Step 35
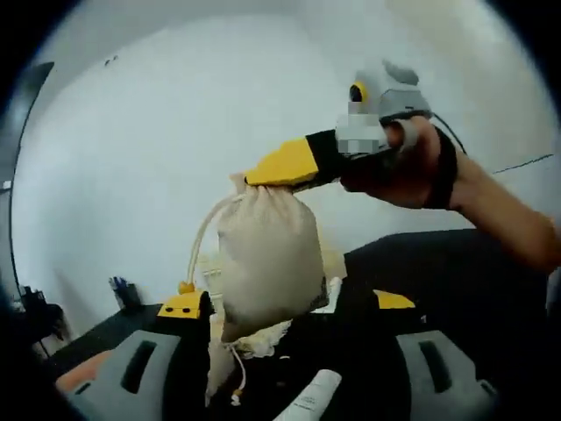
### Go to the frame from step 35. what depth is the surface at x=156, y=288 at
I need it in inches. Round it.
20 in

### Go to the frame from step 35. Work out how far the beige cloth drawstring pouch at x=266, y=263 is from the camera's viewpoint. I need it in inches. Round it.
4 in

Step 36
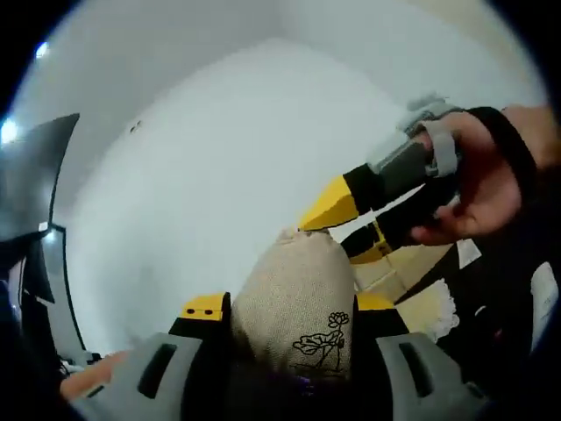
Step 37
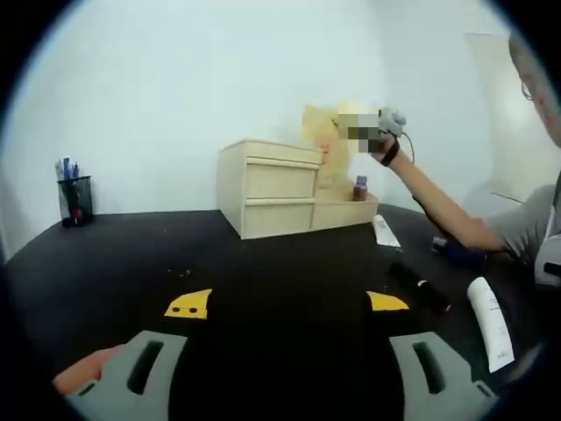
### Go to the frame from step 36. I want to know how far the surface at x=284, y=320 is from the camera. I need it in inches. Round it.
3 in

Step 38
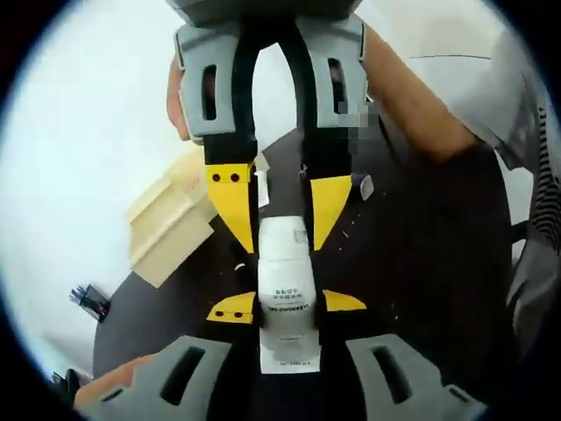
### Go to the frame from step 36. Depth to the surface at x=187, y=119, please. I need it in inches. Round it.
33 in

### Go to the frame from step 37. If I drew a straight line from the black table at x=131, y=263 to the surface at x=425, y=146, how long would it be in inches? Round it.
38 in

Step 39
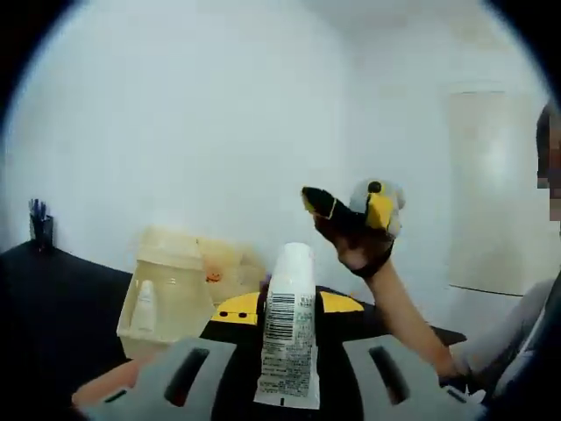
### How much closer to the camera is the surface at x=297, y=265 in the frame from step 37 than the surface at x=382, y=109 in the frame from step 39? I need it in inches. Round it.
19 in

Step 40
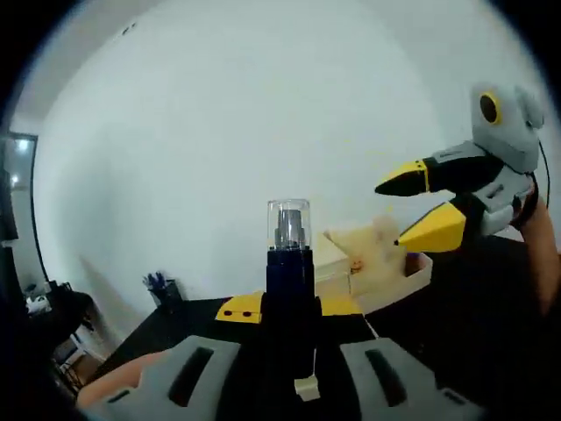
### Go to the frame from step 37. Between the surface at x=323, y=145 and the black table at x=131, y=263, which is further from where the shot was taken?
the surface at x=323, y=145

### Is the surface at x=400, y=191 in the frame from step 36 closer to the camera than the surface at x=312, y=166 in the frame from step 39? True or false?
true

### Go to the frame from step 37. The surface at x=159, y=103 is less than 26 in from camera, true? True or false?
true

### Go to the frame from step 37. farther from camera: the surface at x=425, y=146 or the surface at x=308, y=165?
the surface at x=425, y=146

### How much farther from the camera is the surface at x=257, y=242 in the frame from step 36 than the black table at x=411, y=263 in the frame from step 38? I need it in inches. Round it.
18 in

